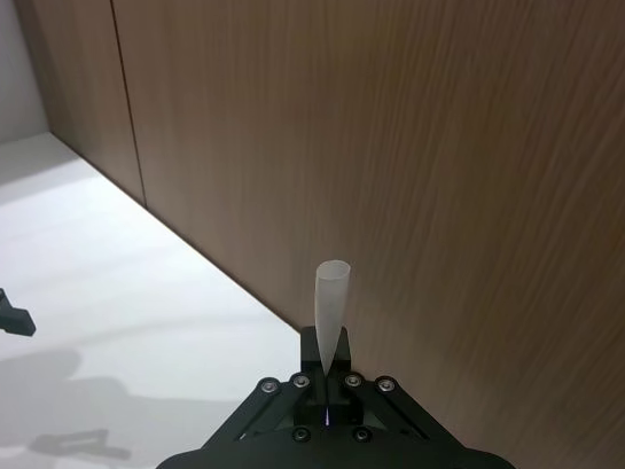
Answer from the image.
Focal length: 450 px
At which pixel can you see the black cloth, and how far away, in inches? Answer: There isn't a black cloth in this view.
Point to the straw, then give the depth in inches. Answer: 331,299, 6 inches
